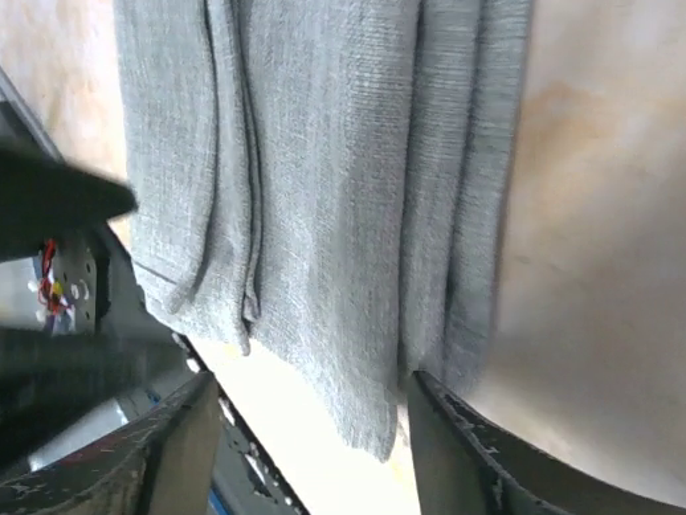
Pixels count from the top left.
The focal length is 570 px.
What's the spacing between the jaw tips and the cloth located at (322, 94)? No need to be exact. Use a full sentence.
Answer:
The cloth located at (322, 94) sits 76 mm from the gripper's fingertips.
